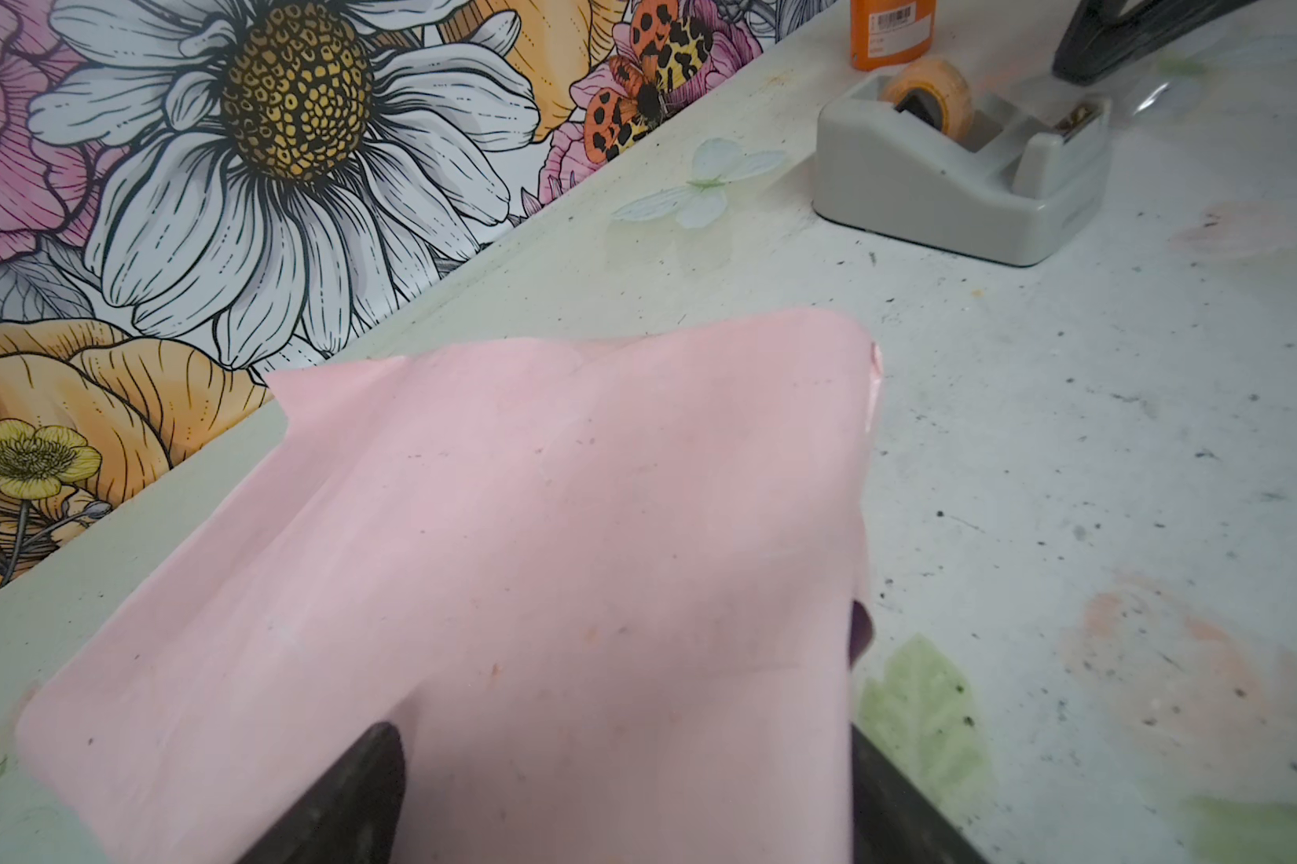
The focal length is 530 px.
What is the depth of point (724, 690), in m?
0.082
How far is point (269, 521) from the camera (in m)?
0.158
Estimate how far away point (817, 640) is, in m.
0.082
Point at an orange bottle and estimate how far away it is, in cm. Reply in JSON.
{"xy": [892, 34], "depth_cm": 36.0}
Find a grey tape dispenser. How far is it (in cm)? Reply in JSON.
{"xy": [957, 186], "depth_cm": 22.5}
